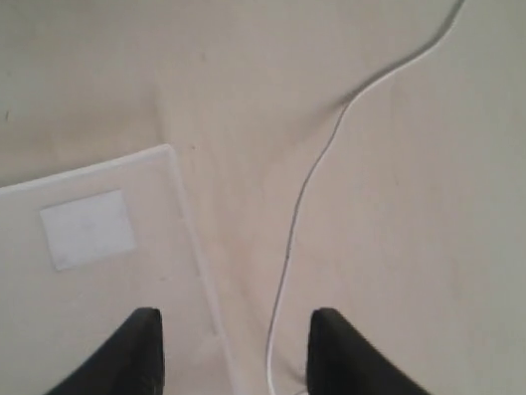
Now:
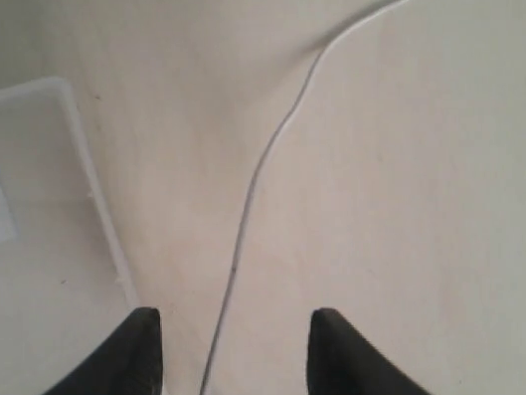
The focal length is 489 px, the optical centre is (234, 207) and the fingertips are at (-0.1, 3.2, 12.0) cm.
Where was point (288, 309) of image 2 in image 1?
[328, 293]
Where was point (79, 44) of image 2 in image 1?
[179, 114]
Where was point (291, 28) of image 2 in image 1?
[324, 90]
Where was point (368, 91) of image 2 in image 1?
[384, 132]
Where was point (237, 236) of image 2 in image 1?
[288, 239]
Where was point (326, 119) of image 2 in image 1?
[352, 154]
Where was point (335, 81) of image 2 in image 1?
[358, 126]
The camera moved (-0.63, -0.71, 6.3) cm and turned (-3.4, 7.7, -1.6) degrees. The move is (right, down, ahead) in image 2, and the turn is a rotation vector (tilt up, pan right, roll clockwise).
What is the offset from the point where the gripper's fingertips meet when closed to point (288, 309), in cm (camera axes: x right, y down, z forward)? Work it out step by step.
Match in image 1: (328, 293)
Lens distortion: small
Corrected for the turn = (328, 293) rotated by (3.4, -7.7, 1.6) degrees = (259, 264)
Parallax in y = 264 - 309 = -45 px
Pixels from centre = 264 - 207 = 57 px
Depth = (focal length · move down - pixels from centre · move ahead) / parallax = (489 · (-0.71) - 57 · 6.3) / (-45) = (-347.19 - 359.1) / (-45) = -706.29 / (-45) = 15.7 cm
Right of the camera = (x - centre x) · depth / focal length = (288 - 234) · 15.7 / 489 = 1.7 cm
Down from the camera = (y - centre y) · depth / focal length = (309 - 207) · 15.7 / 489 = 3.3 cm
From the fingertips = (right, down, depth) - fingertips = (1.7, 3.3, 15.7) - (-0.1, 3.2, 12.0) = (1.8, 0.1, 3.7) cm
Is that point where the fingertips would close? no
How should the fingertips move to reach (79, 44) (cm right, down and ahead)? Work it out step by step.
Match in image 1: (179, 114)
Lens distortion: small
Corrected for the turn = (179, 114) rotated by (3.4, -7.7, 1.6) degrees = (113, 78)
Parallax in x = 113 - 79 = 34 px
Pixels from centre = 113 - 234 = -121 px
Depth = (focal length · move right - pixels from centre · move ahead) / parallax = (489 · (-0.63) - (-121) · 6.3) / 34 = (-308.07 - (-762.3)) / 34 = 454.23 / 34 = 13.4 cm
Right of the camera = (x - centre x) · depth / focal length = (79 - 234) · 13.4 / 489 = -4.2 cm
Down from the camera = (y - centre y) · depth / focal length = (44 - 207) · 13.4 / 489 = -4.5 cm
From the fingertips = (right, down, depth) - fingertips = (-4.2, -4.5, 13.4) - (-0.1, 3.2, 12.0) = (-4.1, -7.7, 1.4) cm
Is that point where the fingertips would close? no
